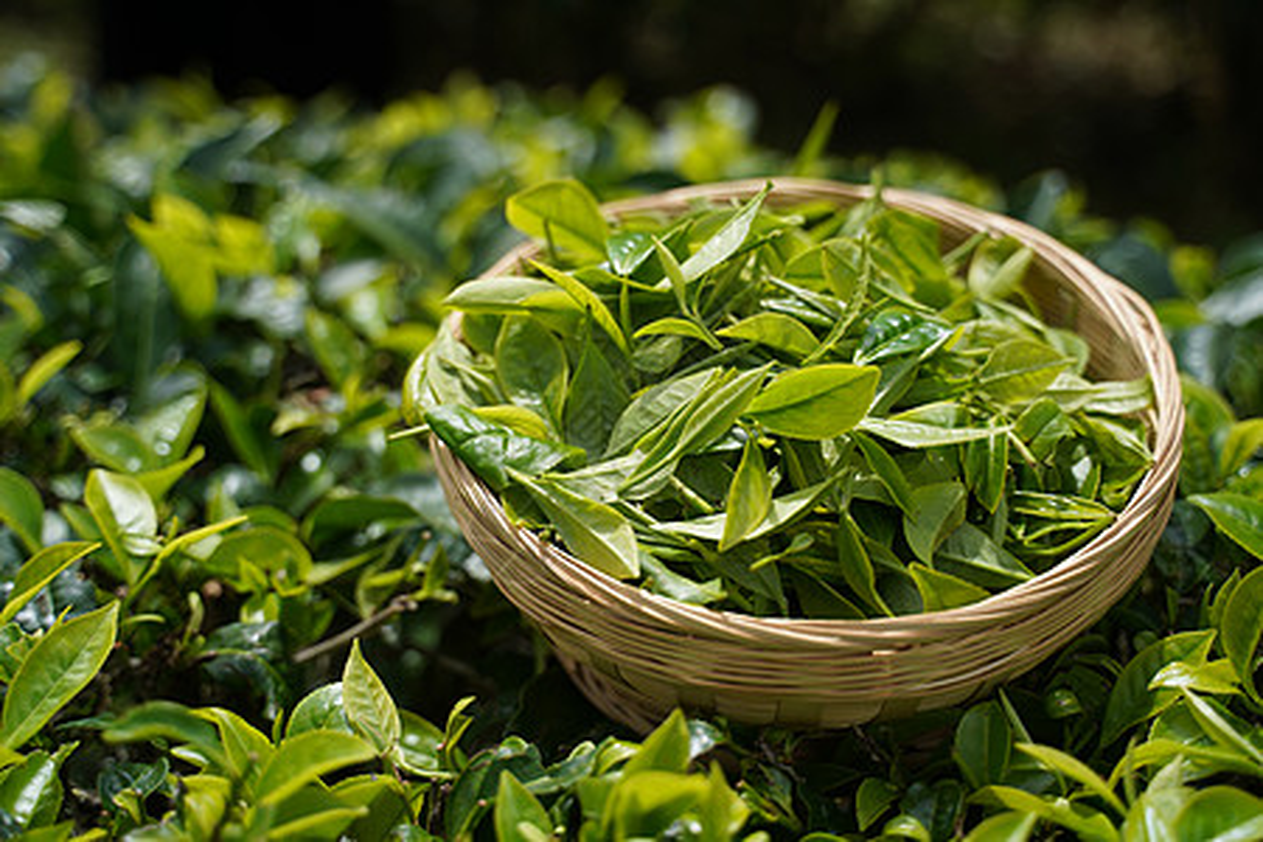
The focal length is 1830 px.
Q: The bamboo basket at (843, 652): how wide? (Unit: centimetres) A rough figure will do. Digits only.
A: 22
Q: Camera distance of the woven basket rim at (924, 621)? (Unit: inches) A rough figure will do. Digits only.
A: 23
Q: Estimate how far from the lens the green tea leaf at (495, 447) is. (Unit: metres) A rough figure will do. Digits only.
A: 0.64
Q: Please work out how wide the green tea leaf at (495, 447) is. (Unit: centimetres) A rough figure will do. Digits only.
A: 2
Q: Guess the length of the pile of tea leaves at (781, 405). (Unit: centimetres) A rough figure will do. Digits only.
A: 27
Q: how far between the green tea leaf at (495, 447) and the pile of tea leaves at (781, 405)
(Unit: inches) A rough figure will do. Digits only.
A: 4
